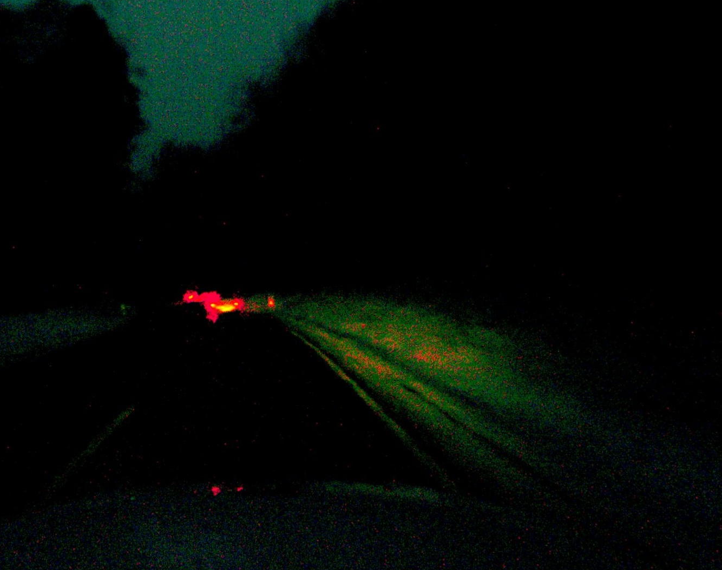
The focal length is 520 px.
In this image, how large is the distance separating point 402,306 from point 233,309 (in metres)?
13.4

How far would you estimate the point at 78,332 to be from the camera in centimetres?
1607

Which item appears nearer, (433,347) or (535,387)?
(535,387)

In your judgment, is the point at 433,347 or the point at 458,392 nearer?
the point at 458,392

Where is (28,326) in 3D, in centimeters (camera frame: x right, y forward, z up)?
(-1053, 1519, -135)

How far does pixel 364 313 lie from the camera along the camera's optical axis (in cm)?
1813

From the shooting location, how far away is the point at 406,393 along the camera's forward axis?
23.6 feet

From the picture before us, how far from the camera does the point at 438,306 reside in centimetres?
1336

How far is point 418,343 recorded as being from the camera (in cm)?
1136

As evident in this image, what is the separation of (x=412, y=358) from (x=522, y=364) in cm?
290

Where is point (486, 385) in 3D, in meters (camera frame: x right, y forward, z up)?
(1.66, 7.58, -1.34)

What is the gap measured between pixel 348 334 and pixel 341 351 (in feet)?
10.0

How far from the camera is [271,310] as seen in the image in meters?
30.7

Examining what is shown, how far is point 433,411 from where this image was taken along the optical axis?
20.4 feet

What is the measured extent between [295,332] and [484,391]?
9768mm

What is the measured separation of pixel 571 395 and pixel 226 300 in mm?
22227

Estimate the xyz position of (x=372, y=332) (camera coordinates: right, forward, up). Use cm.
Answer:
(28, 1454, -128)

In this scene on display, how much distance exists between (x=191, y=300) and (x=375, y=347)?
112 ft

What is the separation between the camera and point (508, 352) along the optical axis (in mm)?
8531

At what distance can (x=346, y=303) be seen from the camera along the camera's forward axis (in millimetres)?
22850
